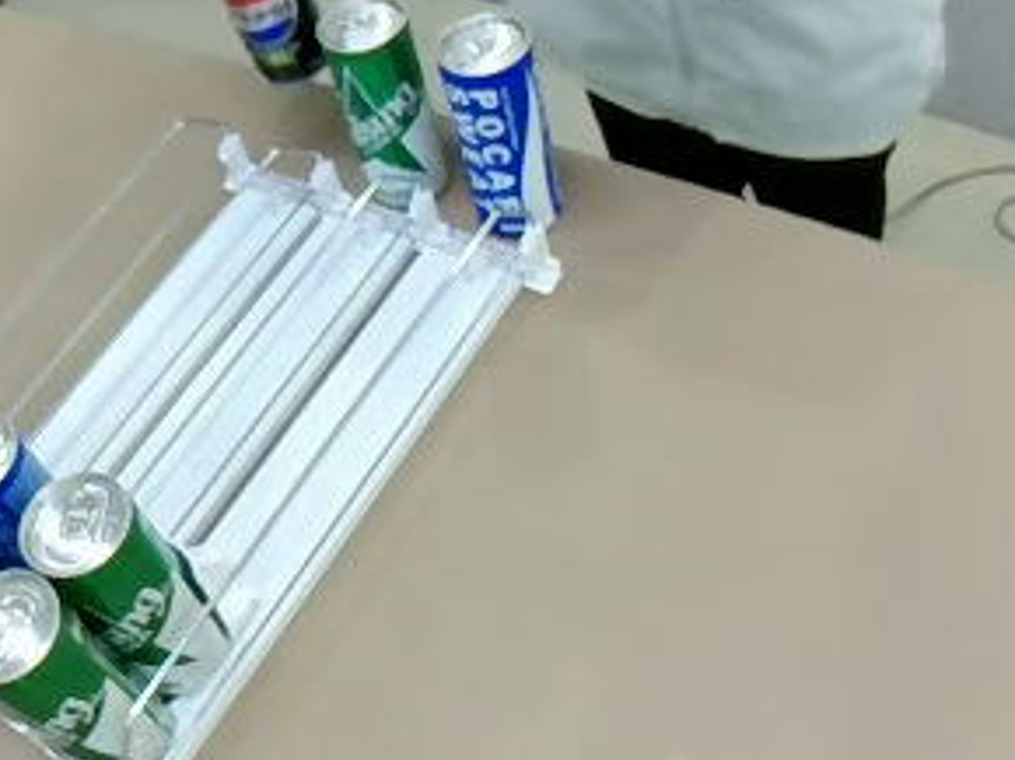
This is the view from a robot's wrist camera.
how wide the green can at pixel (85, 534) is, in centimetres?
4.8cm
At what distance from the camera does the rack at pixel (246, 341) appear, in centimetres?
74.2cm
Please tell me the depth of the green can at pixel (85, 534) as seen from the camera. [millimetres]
522mm
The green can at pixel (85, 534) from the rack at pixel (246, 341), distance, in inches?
9.6in
